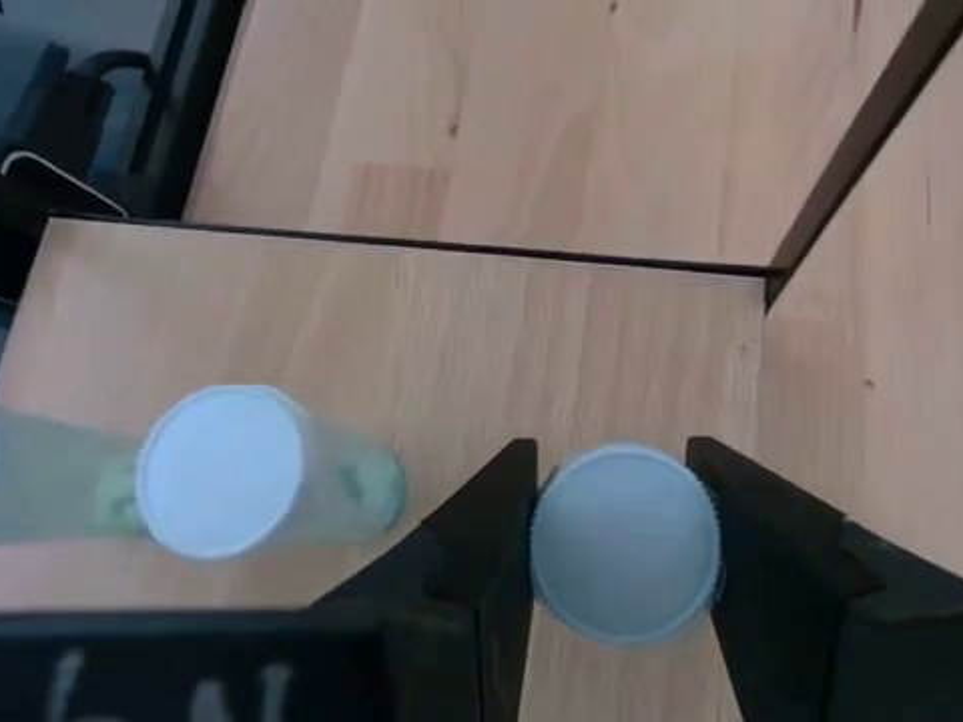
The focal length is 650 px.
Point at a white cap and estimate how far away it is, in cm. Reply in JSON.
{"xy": [626, 538], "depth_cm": 8.6}
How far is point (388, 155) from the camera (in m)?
0.233
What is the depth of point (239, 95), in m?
0.245
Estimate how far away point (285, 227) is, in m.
0.229
